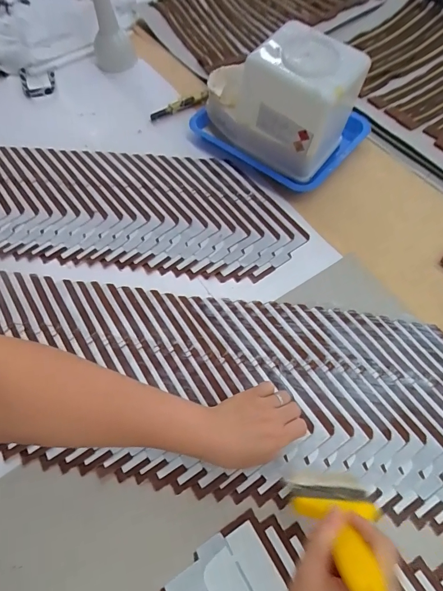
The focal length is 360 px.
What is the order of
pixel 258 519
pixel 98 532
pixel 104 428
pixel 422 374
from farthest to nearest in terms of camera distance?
1. pixel 98 532
2. pixel 422 374
3. pixel 258 519
4. pixel 104 428

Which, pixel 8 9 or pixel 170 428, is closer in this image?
pixel 170 428

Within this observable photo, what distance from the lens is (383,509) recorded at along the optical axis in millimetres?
398

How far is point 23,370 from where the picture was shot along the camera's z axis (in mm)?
275

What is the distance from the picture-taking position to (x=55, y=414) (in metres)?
0.28

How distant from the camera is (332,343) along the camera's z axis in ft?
1.57

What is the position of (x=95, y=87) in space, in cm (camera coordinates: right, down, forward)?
(-28.4, -47.0, 80.5)

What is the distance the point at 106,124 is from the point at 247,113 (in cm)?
42.2

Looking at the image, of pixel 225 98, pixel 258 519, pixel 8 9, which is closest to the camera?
pixel 258 519

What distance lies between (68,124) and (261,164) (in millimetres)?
498

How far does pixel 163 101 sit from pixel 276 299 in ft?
1.79

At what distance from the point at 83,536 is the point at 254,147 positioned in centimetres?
65.1

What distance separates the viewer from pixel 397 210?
22.39 inches

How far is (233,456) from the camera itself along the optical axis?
357 millimetres

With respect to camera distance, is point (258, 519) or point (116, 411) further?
point (258, 519)

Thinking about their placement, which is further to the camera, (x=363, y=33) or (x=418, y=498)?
(x=363, y=33)

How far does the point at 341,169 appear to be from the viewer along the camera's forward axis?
0.59 meters

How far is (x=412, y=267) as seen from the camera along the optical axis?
1.806 ft

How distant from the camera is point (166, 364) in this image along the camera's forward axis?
18.68 inches

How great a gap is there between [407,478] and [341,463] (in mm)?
74

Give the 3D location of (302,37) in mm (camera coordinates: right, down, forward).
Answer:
(113, -359, 495)

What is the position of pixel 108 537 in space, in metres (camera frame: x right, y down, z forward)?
(-0.160, 0.343, 0.506)

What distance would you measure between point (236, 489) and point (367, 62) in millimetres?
582
